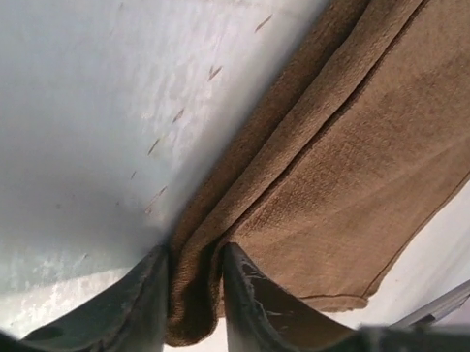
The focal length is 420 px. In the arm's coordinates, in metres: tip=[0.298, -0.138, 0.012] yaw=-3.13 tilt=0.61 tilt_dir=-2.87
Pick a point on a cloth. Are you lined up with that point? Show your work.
Cloth: at (438, 53)
Going straight down, the gripper lands at: (189, 250)
Error right in the image ≈ 0.115 m
Error up in the image ≈ 0.047 m
Image right, in the arm's axes = (cos(yaw), sin(yaw)) = (cos(-3.13), sin(-3.13)) = (-1.000, -0.012)
Image up, in the arm's axes = (-sin(yaw), cos(yaw)) = (0.012, -1.000)
Move = error right × image right + error up × image up = 0.115 × (-1.000, -0.012) + 0.047 × (0.012, -1.000) = (-0.114, -0.048) m
Goal = tip + move = (0.298, -0.138) + (-0.114, -0.048) = (0.184, -0.186) m
Distance to move = √((-0.114)² + (-0.048)²) = 0.124 m
Lined up (within 0.02 m)? 0.124 ≥ 0.02, so no
